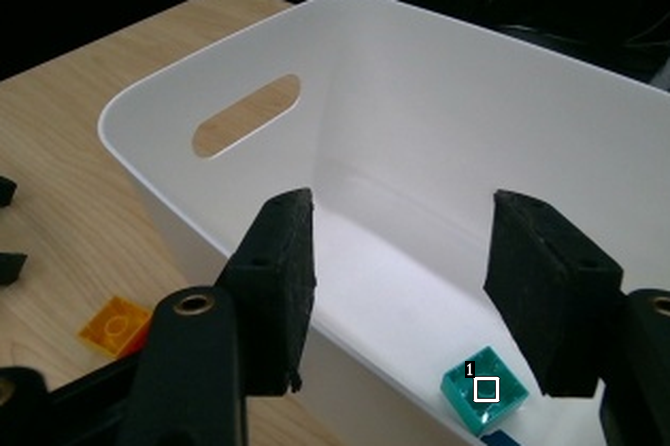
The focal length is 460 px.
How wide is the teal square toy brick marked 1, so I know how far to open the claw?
3.5 centimeters
